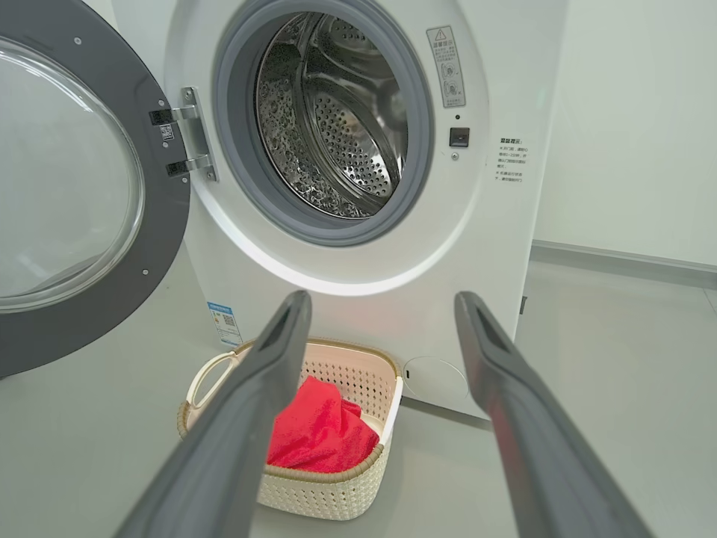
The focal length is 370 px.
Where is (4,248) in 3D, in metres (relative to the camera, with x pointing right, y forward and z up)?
(-0.357, 0.366, 0.021)

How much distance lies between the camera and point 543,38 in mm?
306

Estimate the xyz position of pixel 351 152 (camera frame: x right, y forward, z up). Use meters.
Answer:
(-0.016, 0.835, 0.263)

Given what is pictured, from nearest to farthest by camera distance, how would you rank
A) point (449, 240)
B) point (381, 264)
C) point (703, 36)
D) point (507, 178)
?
1. point (507, 178)
2. point (449, 240)
3. point (381, 264)
4. point (703, 36)

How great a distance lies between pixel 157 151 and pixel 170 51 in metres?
0.13

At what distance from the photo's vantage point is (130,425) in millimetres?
630

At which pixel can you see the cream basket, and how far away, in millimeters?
(323,493), 413 millimeters

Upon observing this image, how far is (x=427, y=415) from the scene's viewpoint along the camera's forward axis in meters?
0.61

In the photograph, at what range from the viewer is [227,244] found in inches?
23.61

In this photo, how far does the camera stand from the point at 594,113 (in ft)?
2.56

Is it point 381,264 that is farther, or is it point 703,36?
point 703,36

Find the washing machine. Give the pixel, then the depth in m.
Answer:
[488, 246], 0.420 m

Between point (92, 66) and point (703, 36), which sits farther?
point (703, 36)

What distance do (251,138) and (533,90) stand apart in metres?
0.39

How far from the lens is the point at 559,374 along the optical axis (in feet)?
2.20

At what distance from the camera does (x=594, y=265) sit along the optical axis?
0.99 m

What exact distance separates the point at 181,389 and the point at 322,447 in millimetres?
363

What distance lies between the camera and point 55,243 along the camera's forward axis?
15.76 inches

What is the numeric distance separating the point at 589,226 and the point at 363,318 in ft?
2.29

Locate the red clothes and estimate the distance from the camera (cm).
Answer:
[320, 433], 48.7 cm
